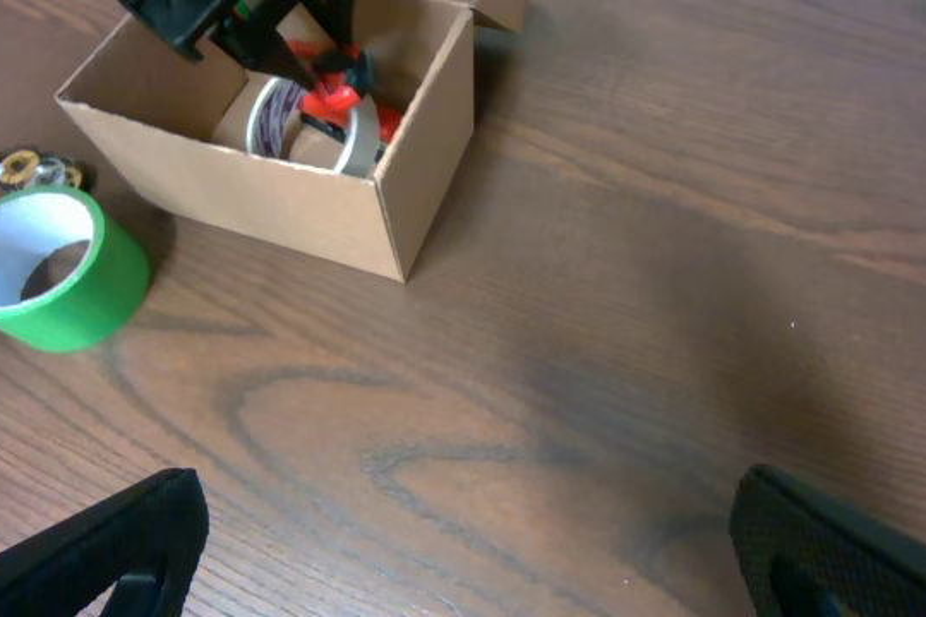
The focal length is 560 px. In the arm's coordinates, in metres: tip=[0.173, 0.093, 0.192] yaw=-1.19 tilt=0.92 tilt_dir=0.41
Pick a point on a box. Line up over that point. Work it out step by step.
Box: pixel (148, 100)
Going straight down, the gripper lands at: (482, 572)
Error right in the image ≈ -0.207 m
Error up in the image ≈ 0.265 m
Image right, in the arm's axes = (cos(yaw), sin(yaw)) = (cos(-1.19), sin(-1.19)) = (0.372, -0.928)
Image up, in the arm's axes = (-sin(yaw), cos(yaw)) = (0.928, 0.372)
Move = error right * image right + error up * image up = -0.207 * (0.372, -0.928) + 0.265 * (0.928, 0.372) = (0.169, 0.291) m
Goal = tip + move = (0.173, 0.093) + (0.169, 0.291) = (0.342, 0.384) m
Length of the move = sqrt(0.169^2 + 0.291^2) = 0.337 m
Lined up before the move (within 0.02 m)? 0.337 >= 0.02, so no
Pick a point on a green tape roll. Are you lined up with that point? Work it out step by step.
Green tape roll: pixel (48, 216)
Going straight down, the gripper lands at: (482, 572)
Error right in the image ≈ -0.266 m
Error up in the image ≈ 0.196 m
Image right, in the arm's axes = (cos(yaw), sin(yaw)) = (cos(-1.19), sin(-1.19)) = (0.372, -0.928)
Image up, in the arm's axes = (-sin(yaw), cos(yaw)) = (0.928, 0.372)
Move = error right * image right + error up * image up = -0.266 * (0.372, -0.928) + 0.196 * (0.928, 0.372) = (0.083, 0.320) m
Goal = tip + move = (0.173, 0.093) + (0.083, 0.320) = (0.256, 0.413) m
Length of the move = sqrt(0.083^2 + 0.320^2) = 0.331 m
Lined up (within 0.02 m)? 0.331 >= 0.02, so no
